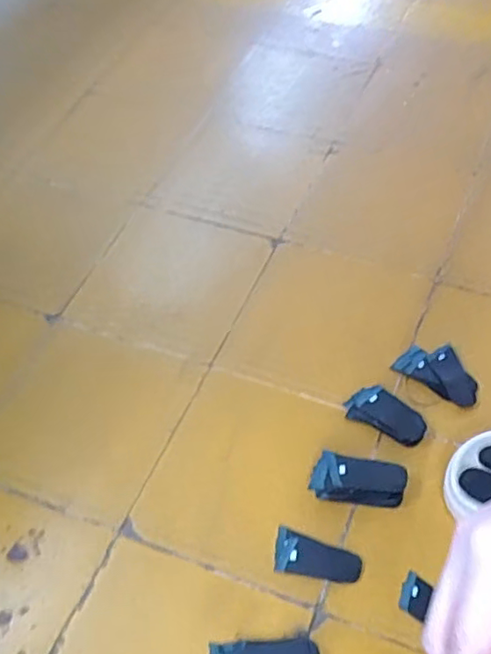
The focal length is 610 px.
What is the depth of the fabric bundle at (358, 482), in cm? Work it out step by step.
Opposite edges: (311, 472), (405, 490)
Real span ≈ 9.3 cm
Apparent span = sqrt((405 - 311)^2 + (490 - 472)^2) = 96 px
Depth = focal length * real span / apparent span = 610 * 9.3 / 96 = 59.1 cm
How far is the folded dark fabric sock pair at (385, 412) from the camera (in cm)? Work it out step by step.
Opposite edges: (351, 396), (426, 433)
Real span ≈ 8.6 cm
Apparent span = sqrt((426 - 351)^2 + (433 - 396)^2) = 84 px
Depth = focal length * real span / apparent span = 610 * 8.6 / 84 = 62.5 cm
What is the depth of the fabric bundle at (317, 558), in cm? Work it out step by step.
Opposite edges: (274, 548), (362, 566)
Real span ≈ 8.2 cm
Apparent span = sqrt((362 - 274)^2 + (566 - 548)^2) = 90 px
Depth = focal length * real span / apparent span = 610 * 8.2 / 90 = 55.6 cm
